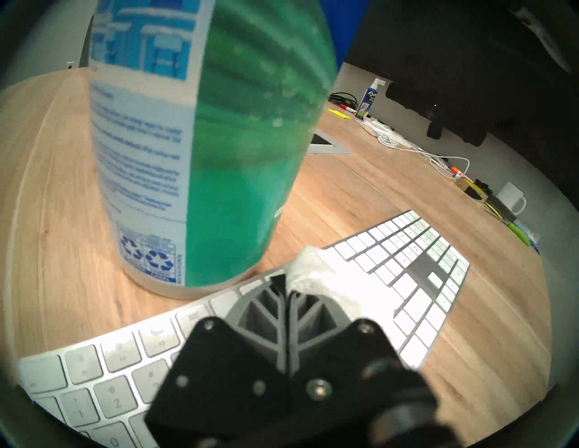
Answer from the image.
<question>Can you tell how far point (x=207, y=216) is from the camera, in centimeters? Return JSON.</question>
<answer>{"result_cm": 8.6}</answer>
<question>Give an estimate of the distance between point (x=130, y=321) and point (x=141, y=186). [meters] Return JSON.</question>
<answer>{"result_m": 0.080}</answer>
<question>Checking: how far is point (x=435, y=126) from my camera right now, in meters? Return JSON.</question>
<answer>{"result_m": 0.880}</answer>
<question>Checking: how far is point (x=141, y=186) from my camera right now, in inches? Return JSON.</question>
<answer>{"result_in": 2.9}</answer>
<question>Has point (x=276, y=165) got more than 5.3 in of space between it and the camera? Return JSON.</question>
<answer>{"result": false}</answer>
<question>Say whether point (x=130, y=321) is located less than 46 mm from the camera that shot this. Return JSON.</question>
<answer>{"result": false}</answer>
